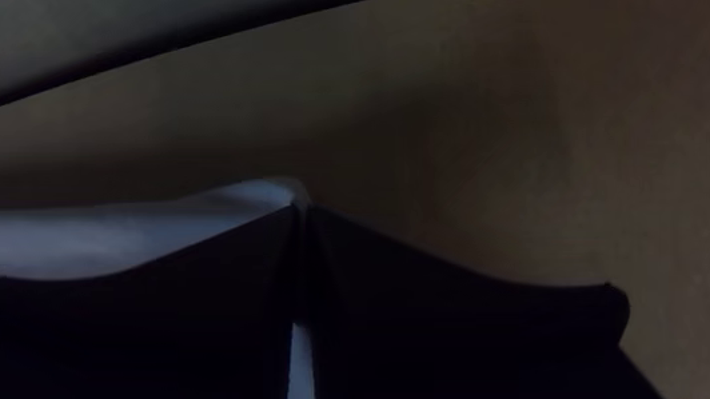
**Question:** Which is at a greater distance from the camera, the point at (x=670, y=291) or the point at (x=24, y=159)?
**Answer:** point at (x=24, y=159)

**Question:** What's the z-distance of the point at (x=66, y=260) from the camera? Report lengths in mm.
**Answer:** 122

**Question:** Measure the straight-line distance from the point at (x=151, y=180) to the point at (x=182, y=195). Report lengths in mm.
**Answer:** 14

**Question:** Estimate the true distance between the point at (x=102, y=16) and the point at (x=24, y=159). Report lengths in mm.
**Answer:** 73

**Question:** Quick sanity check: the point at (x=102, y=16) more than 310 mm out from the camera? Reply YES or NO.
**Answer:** NO

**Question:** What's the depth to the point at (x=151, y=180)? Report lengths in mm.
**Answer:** 146

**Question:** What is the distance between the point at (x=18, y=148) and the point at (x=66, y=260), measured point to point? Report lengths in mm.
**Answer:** 79

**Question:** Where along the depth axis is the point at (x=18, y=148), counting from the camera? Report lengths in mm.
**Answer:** 160

